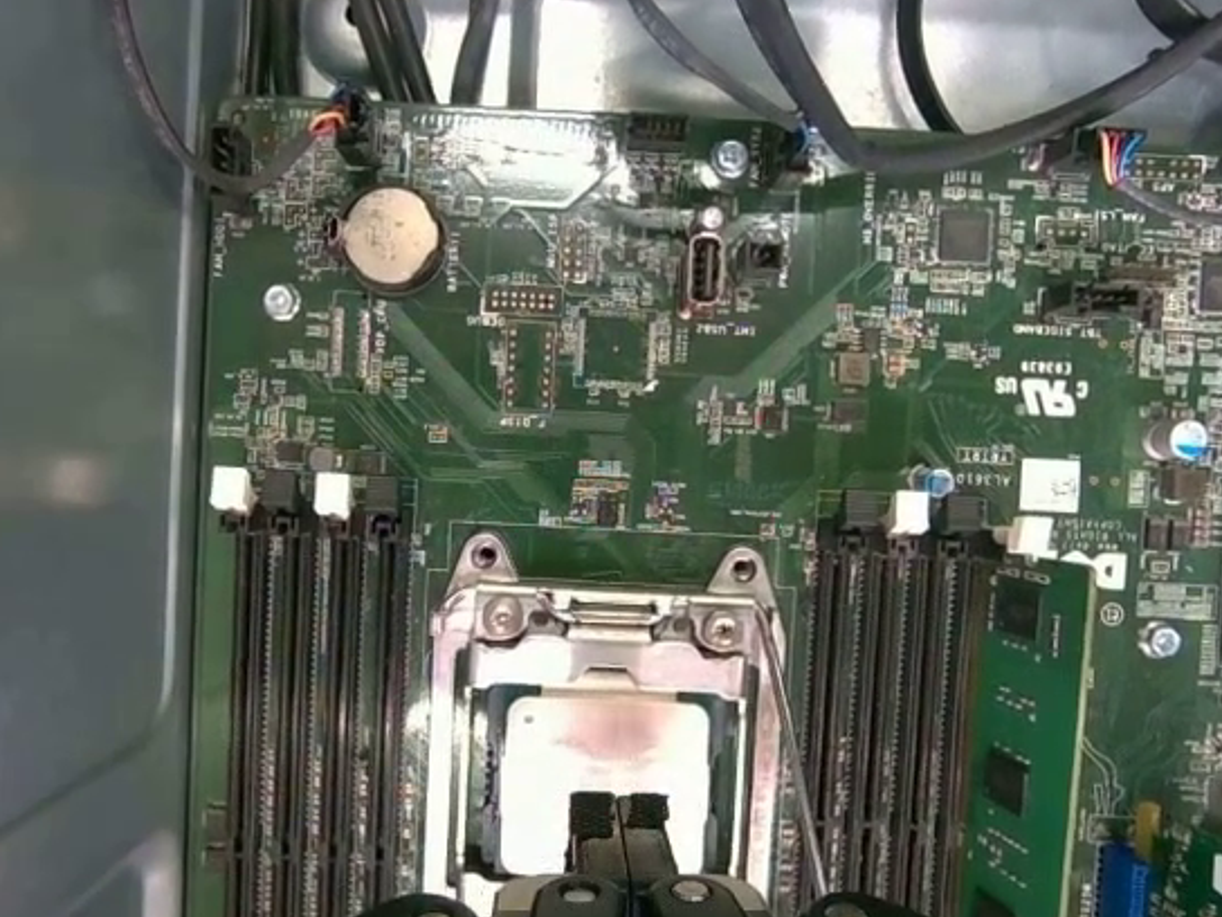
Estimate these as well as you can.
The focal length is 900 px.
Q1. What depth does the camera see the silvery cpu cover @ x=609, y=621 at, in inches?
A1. Roughly 7.4in

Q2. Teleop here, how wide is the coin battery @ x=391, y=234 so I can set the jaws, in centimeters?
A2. Roughly 2.2cm

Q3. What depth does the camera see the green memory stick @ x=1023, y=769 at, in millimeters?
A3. Roughly 172mm

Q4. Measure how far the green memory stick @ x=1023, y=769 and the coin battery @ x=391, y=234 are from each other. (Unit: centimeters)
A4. Roughly 16.5cm

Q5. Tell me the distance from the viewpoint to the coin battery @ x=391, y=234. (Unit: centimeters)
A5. Roughly 18.5cm

